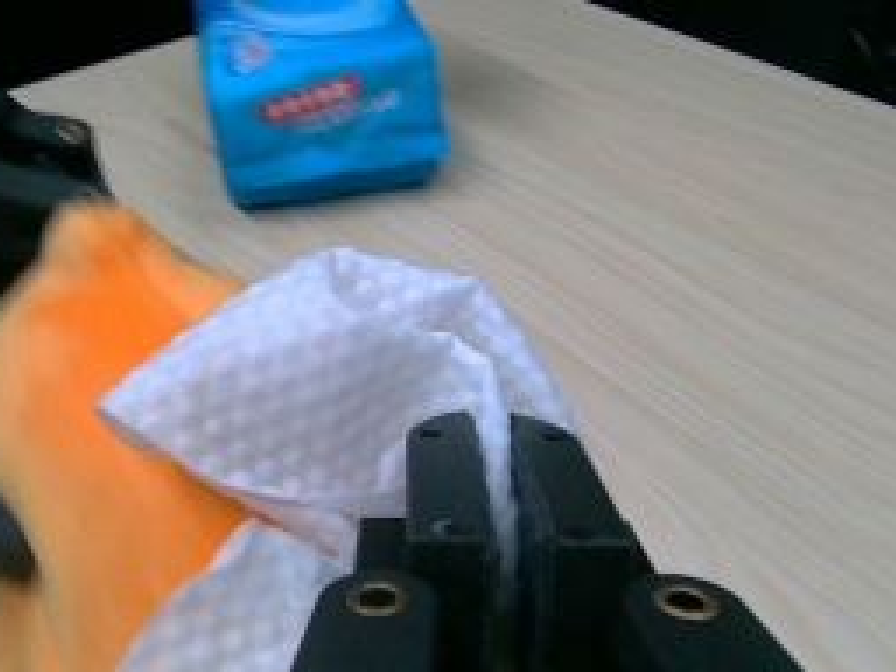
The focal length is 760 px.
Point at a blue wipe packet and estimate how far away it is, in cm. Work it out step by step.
Location: (320, 64)
Edge pixels: (211, 107), (436, 75)
Apparent size = √((436 - 211)² + (107 - 75)²) = 227 px
Actual size ≈ 10.6 cm
Depth = focal length × actual size / apparent size = 760 × 10.6 / 227 = 35.5 cm
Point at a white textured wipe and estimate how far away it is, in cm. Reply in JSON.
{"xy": [365, 344], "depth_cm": 10.4}
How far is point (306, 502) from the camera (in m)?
0.10
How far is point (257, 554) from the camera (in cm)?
10.2
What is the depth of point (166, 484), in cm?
10.9
